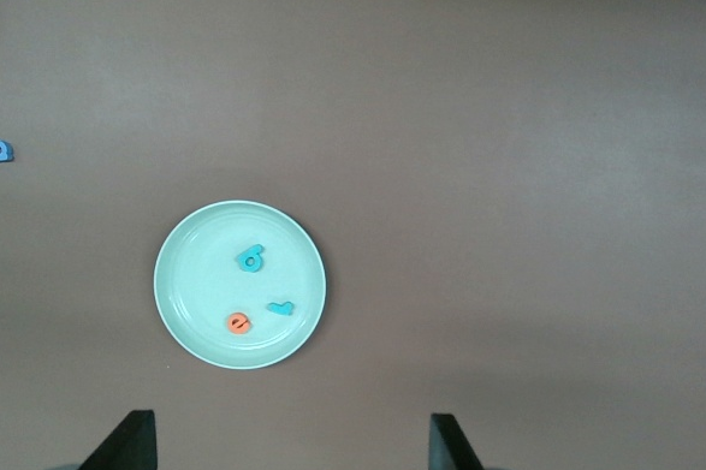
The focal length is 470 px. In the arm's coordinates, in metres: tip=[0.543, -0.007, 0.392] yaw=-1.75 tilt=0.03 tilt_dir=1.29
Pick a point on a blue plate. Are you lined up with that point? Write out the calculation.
Blue plate: pixel (237, 257)
Spot straight below the gripper: (325, 267)
Offset right in the image ≈ -0.103 m
Offset up in the image ≈ 0.013 m
Image right, in the arm's axes = (cos(yaw), sin(yaw)) = (cos(-1.75), sin(-1.75)) = (-0.178, -0.984)
Image up, in the arm's axes = (-sin(yaw), cos(yaw)) = (0.984, -0.178)
Move = offset right × image right + offset up × image up = -0.103 × (-0.178, -0.984) + 0.013 × (0.984, -0.178) = (0.031, 0.099) m
Target = tip + move = (0.543, -0.007) + (0.031, 0.099) = (0.574, 0.092) m
Length of the move = √(0.031² + 0.099²) = 0.104 m
Lined up (within 0.02 m)? 0.104 ≥ 0.02, so no
